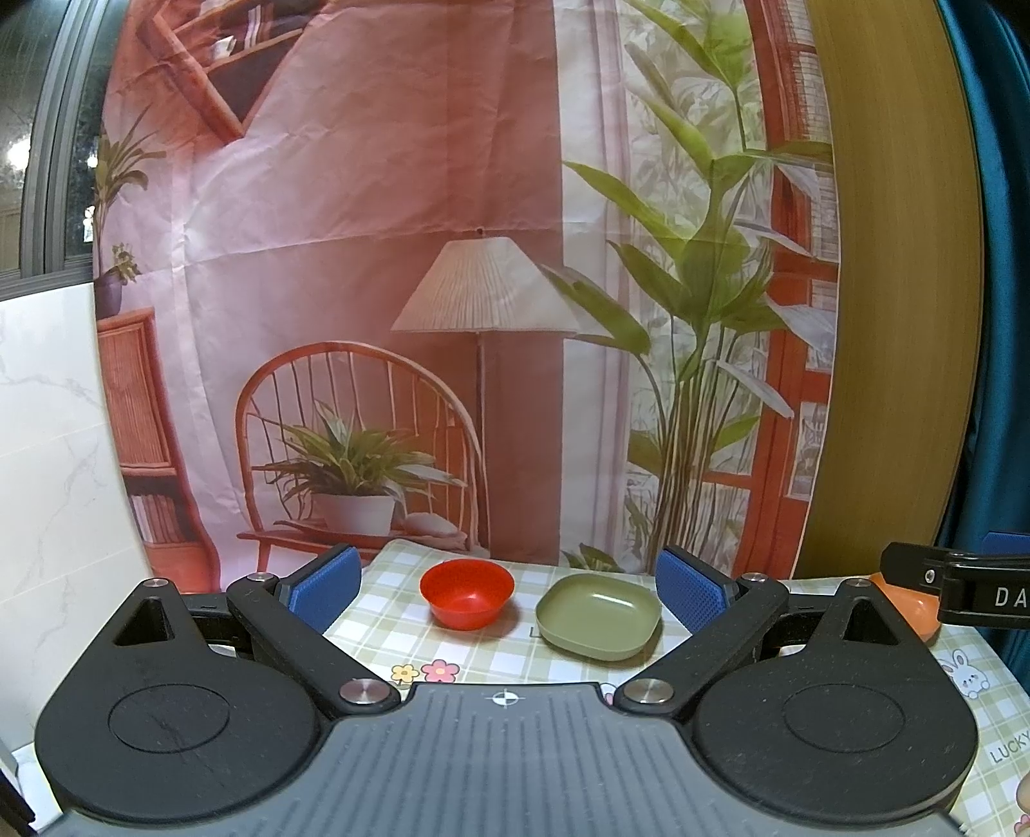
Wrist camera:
A puck slides from the potted plant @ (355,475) horizontally toward the right border of the image. Will it go over the image's central vertical line?

Yes

Going by the picture, should the potted plant be shifted right or left to make it more off-centre?

Left

